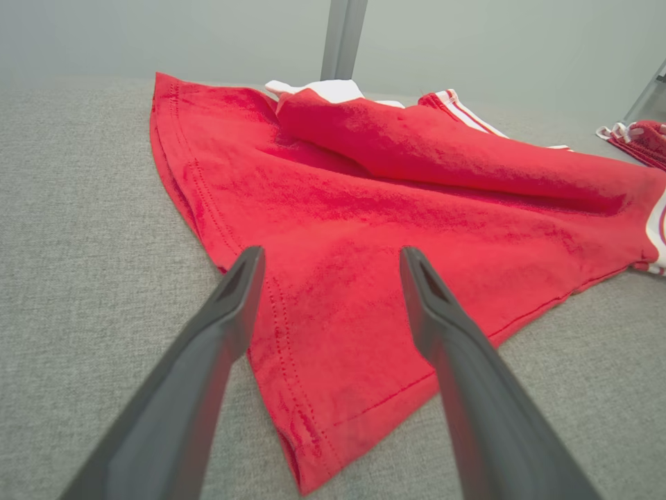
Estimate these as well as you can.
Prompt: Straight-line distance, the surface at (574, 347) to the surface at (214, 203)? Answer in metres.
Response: 0.223 m.

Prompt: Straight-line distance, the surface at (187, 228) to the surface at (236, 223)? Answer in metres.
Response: 0.029 m.

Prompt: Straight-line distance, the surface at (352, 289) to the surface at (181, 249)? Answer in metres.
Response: 0.095 m.

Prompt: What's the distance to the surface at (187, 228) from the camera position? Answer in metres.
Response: 0.193 m.

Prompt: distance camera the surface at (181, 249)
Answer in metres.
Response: 0.182 m.

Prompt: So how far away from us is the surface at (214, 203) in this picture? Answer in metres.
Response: 0.200 m.

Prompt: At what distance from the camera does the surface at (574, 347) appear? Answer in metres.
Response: 0.193 m.

